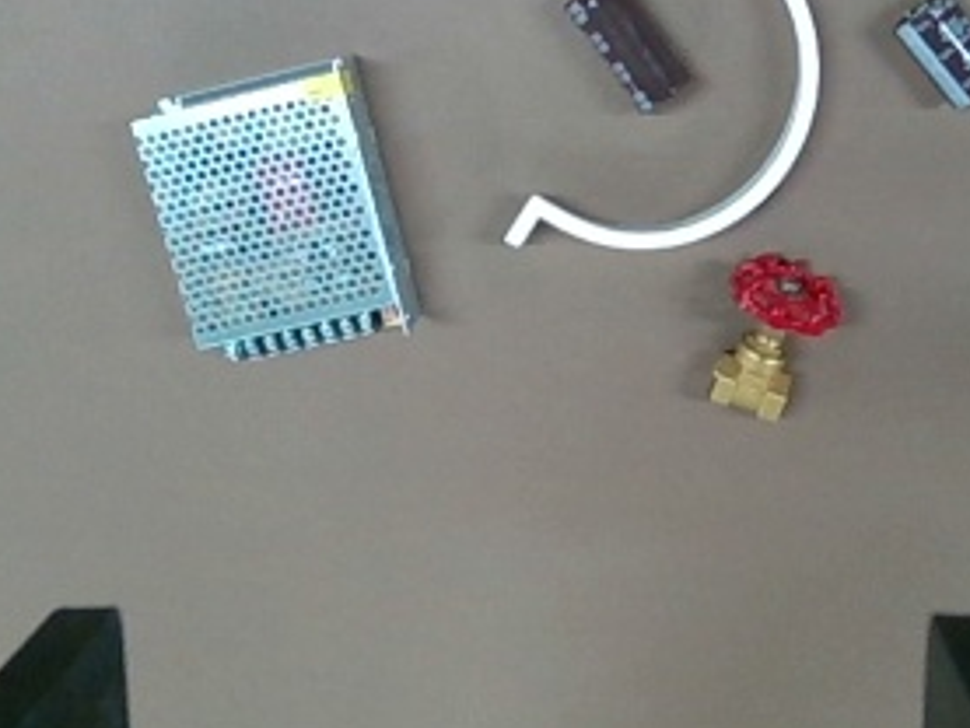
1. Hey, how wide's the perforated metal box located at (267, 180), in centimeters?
10.5 cm wide.
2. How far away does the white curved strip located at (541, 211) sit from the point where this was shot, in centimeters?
Approximately 62.2 cm.
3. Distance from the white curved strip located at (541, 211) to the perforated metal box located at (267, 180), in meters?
0.124 m or so.
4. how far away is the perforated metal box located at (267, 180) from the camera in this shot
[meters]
0.614 m, roughly.
